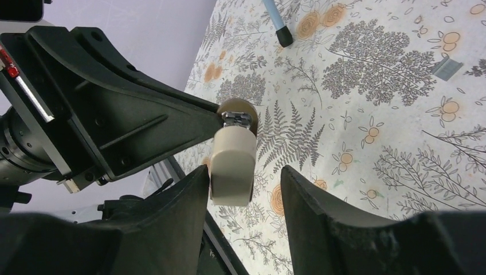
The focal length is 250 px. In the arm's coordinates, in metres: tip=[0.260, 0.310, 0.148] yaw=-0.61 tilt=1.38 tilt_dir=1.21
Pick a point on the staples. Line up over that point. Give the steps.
Staples: pixel (447, 67)
Going straight down, the gripper lands at: (366, 194)
Offset right in the picture ≈ 0.086 m
Offset up in the picture ≈ 0.091 m
Picture right, in the arm's axes = (cos(yaw), sin(yaw)) = (cos(-0.61), sin(-0.61)) = (0.820, -0.573)
Picture up, in the arm's axes = (-sin(yaw), cos(yaw)) = (0.573, 0.820)
Move = offset right × picture right + offset up × picture up = 0.086 × (0.820, -0.573) + 0.091 × (0.573, 0.820) = (0.123, 0.025) m
Goal = tip + move = (0.260, 0.310) + (0.123, 0.025) = (0.383, 0.335) m
Distance to move = √(0.123² + 0.025²) = 0.126 m
Lined up to begin with (within 0.02 m)? 0.126 ≥ 0.02, so no
